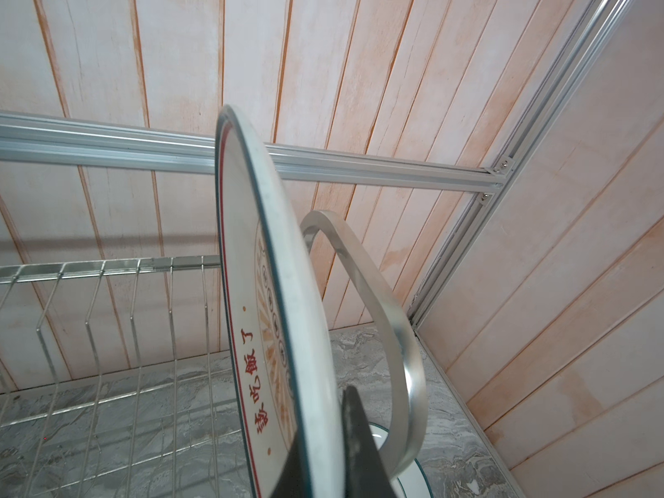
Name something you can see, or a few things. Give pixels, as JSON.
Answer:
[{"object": "orange sunburst plate", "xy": [270, 302]}]

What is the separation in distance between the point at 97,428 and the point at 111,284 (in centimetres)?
19.7

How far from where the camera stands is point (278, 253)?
0.067 metres

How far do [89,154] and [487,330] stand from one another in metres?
0.691

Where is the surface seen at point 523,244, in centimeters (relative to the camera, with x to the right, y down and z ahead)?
(35.5, -0.9, 51.7)

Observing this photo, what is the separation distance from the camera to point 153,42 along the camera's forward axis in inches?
10.46

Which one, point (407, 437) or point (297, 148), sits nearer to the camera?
point (407, 437)

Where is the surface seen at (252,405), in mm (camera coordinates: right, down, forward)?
(-48, 89, 170)

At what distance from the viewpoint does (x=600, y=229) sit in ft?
1.386

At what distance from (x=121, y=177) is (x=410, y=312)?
2.172 ft

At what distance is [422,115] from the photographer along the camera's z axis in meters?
0.420

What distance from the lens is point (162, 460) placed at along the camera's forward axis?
39.6cm

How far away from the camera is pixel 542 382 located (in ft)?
1.647

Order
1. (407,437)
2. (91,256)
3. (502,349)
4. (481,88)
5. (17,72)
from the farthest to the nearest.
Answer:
(502,349) > (481,88) > (91,256) > (17,72) > (407,437)

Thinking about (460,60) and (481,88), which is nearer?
(460,60)

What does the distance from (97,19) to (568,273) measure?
0.677 meters

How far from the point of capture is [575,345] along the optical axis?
0.457 metres

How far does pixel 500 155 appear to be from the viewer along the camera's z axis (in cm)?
51.6
